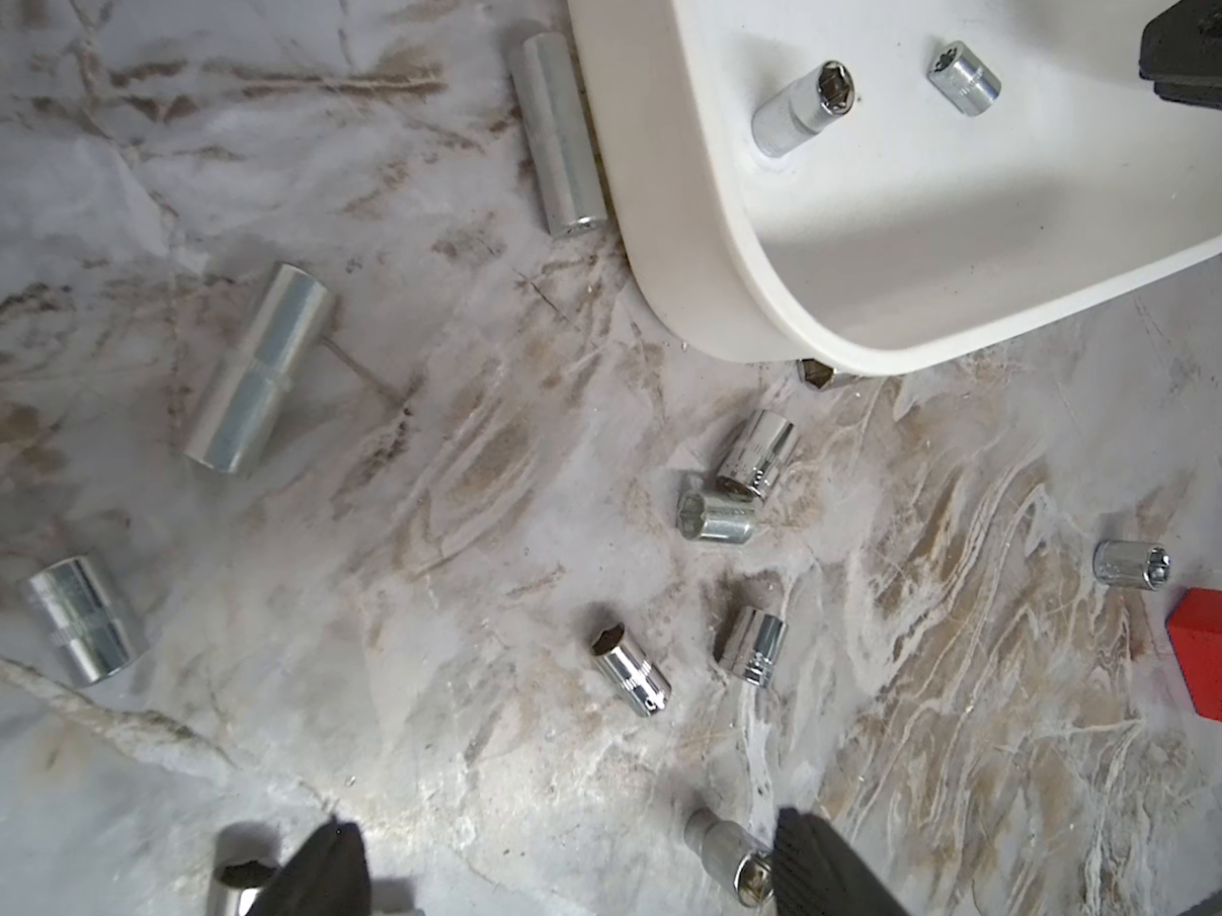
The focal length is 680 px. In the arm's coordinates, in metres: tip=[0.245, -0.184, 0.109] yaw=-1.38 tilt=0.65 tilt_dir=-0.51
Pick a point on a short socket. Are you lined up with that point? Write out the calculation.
Short socket: pixel (621, 659)
Going straight down, the gripper lands at: (414, 674)
Gap right in the image: about 0.056 m
Gap up in the image: about 0.000 m
Image right, in the arm's axes = (cos(yaw), sin(yaw)) = (cos(-1.38), sin(-1.38)) = (0.190, -0.982)
Image up, in the arm's axes = (-sin(yaw), cos(yaw)) = (0.982, 0.190)
Move = gap right * image right + gap up * image up = 0.056 * (0.190, -0.982) + 0.000 * (0.982, 0.190) = (0.011, -0.055) m
Target = tip + move = (0.245, -0.184) + (0.011, -0.055) = (0.256, -0.239) m
Distance to move = sqrt(0.011^2 + (-0.055)^2) = 0.056 m
Lined up (within 0.02 m)? 0.056 >= 0.02, so no
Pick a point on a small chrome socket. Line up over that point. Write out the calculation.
Small chrome socket: pixel (965, 81)
Going straight down, the gripper lands at: (414, 674)
Gap right in the image: about 0.204 m
Gap up in the image: about 0.188 m
Image right, in the arm's axes = (cos(yaw), sin(yaw)) = (cos(-1.38), sin(-1.38)) = (0.190, -0.982)
Image up, in the arm's axes = (-sin(yaw), cos(yaw)) = (0.982, 0.190)
Move = gap right * image right + gap up * image up = 0.204 * (0.190, -0.982) + 0.188 * (0.982, 0.190) = (0.223, -0.165) m
Target = tip + move = (0.245, -0.184) + (0.223, -0.165) = (0.468, -0.349) m
Distance to move = sqrt(0.223^2 + (-0.165)^2) = 0.277 m
Lined up to begin with (within 0.02 m)? 0.277 >= 0.02, so no
